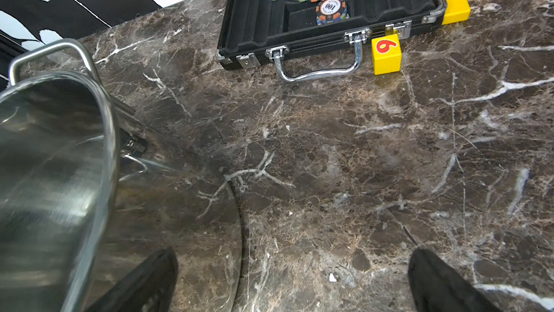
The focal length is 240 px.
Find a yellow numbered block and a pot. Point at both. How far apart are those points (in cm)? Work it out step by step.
Yellow numbered block: at (387, 55), depth ≈ 25.4 cm
Pot: at (23, 179), depth ≈ 24.1 cm
Difference across the image ≈ 39.0 cm
Depth difference = 25.4 − 24.1 = 1.3 cm
Total distance = √(difference across the image² + depth difference²) = √(39.0² + 1.3²) = 39.0 cm
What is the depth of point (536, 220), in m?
0.189
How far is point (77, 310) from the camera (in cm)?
9.3
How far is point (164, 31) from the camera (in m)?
0.468
